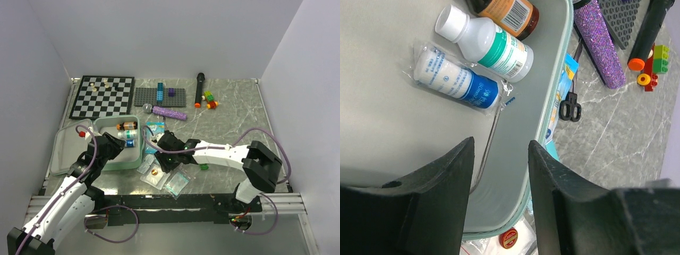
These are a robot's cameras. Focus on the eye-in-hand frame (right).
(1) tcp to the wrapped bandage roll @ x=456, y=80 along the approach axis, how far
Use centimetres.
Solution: 7.7 centimetres
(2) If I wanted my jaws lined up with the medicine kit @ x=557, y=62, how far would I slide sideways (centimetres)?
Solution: 5.3 centimetres right
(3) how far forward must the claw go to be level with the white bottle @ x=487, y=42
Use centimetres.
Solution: 10.8 centimetres
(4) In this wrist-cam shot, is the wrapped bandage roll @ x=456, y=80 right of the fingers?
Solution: No
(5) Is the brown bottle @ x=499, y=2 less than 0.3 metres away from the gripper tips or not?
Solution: Yes
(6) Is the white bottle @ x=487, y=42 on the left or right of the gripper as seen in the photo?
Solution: Left
